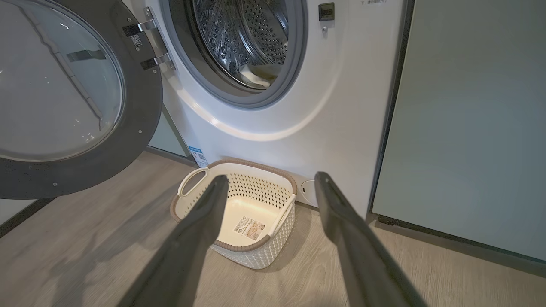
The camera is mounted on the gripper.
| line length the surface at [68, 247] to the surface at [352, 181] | 94.1cm |
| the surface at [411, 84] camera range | 28.0cm |
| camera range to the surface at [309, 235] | 55.0cm |
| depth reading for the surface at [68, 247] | 68.1cm |
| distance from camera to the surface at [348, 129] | 37.3cm |
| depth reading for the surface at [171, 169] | 90.8cm |
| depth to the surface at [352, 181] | 45.1cm |
